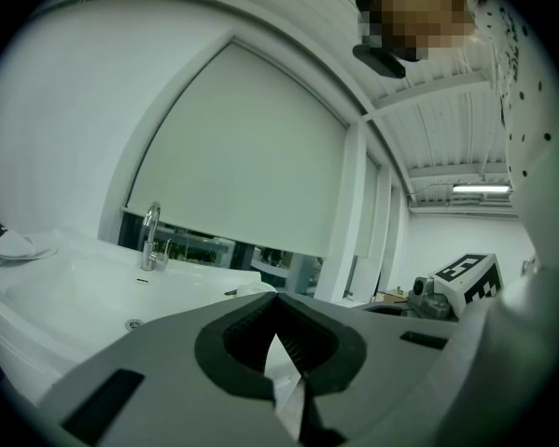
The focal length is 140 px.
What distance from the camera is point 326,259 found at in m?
1.351

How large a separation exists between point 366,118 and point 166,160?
2.110m

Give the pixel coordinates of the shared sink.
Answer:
[76, 287]

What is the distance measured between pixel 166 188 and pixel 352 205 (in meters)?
1.491

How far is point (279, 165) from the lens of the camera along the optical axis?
3.272 feet

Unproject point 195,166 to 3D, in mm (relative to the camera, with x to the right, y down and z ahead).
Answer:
(-473, -325, 688)

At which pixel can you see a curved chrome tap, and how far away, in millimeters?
(150,237), 409 millimeters

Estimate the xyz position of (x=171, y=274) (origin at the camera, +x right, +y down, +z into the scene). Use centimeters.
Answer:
(-43.0, 20.7, 45.5)

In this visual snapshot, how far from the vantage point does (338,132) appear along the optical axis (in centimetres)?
140.9

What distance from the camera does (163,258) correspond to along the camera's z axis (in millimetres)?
434

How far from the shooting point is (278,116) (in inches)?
37.79

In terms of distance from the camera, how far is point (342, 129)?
57.21 inches

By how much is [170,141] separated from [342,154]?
1.609 m

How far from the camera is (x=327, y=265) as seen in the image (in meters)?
1.329

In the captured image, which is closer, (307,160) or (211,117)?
(211,117)

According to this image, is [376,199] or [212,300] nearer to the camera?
[212,300]

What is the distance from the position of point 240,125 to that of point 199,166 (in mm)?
400

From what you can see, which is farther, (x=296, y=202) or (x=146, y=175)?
(x=296, y=202)

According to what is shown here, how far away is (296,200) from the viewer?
1105 mm
